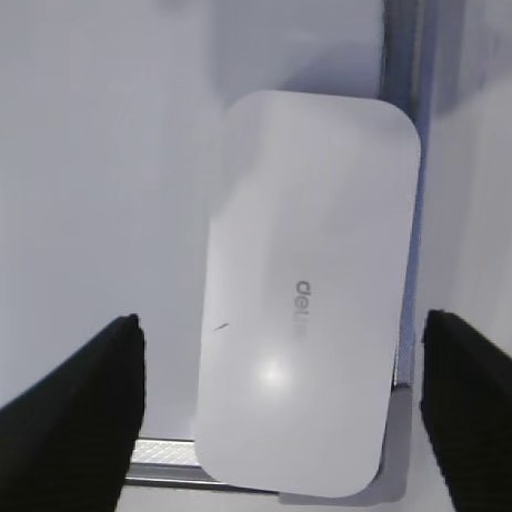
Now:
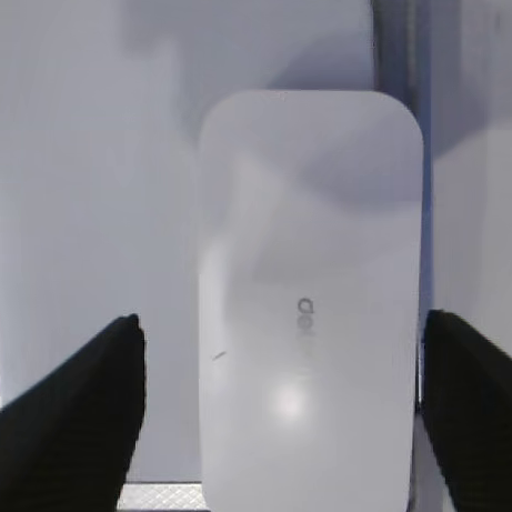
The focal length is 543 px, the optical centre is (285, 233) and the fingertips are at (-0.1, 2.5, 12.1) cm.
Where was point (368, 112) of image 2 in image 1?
[373, 119]
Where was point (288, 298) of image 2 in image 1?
[287, 280]
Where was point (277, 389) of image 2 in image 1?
[269, 361]
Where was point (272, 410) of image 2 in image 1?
[263, 381]
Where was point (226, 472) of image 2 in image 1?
[216, 434]
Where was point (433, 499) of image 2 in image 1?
[400, 463]
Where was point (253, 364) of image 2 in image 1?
[250, 338]
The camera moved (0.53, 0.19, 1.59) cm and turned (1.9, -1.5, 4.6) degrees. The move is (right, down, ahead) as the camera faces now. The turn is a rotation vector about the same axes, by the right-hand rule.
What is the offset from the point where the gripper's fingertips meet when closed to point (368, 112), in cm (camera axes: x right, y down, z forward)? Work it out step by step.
Match in image 1: (373, 119)
Lens distortion: small
Corrected for the turn = (373, 119) rotated by (-1.9, 1.5, -4.6) degrees = (378, 130)
Parallax in y = 130 − 112 = 18 px
Pixels from centre = 130 − 233 = -103 px
Depth = (focal length × move down − pixels from centre × move ahead) / parallax = (543 × 0.19 − (-103) × 1.59) / 18 = (103.17 − (-163.77)) / 18 = 266.94 / 18 = 14.8 cm
Right of the camera = (x − centre x) × depth / focal length = (368 − 285) × 14.8 / 543 = 2.3 cm
Down from the camera = (y − centre y) × depth / focal length = (112 − 233) × 14.8 / 543 = -3.3 cm
From the fingertips = (right, down, depth) − fingertips = (2.3, -3.3, 14.8) − (-0.1, 2.5, 12.1) = (2.4, -5.8, 2.7) cm
Between the fingers? no
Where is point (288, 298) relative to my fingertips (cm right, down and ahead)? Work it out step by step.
Match in image 1: (287, 280)
Lens distortion: small
Corrected for the turn = (287, 280) rotated by (-1.9, 1.5, -4.6) degrees = (306, 297)
Parallax in x = 306 − 288 = 18 px
Pixels from centre = 306 − 285 = 21 px
Depth = (focal length × move right − pixels from centre × move ahead) / parallax = (543 × 0.53 − 21 × 1.59) / 18 = (287.79 − 33.39) / 18 = 254.4 / 18 = 14.1 cm
Right of the camera = (x − centre x) × depth / focal length = (288 − 285) × 14.1 / 543 = 0.1 cm
Down from the camera = (y − centre y) × depth / focal length = (298 − 233) × 14.1 / 543 = 1.7 cm
From the fingertips = (right, down, depth) − fingertips = (0.1, 1.7, 14.1) − (-0.1, 2.5, 12.1) = (0.2, -0.8, 2.0) cm
Between the fingers? no
